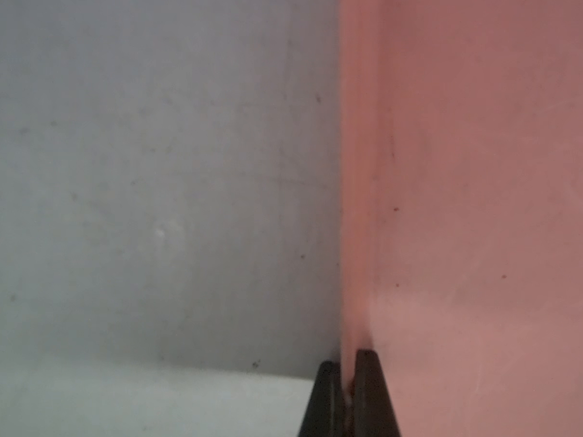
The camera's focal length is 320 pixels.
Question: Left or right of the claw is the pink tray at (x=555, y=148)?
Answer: right

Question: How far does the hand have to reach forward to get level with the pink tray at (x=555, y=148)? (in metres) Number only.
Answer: 0.011

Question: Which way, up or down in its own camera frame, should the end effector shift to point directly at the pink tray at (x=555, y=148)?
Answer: up

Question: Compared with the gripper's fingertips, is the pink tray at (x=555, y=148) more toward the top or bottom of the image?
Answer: top

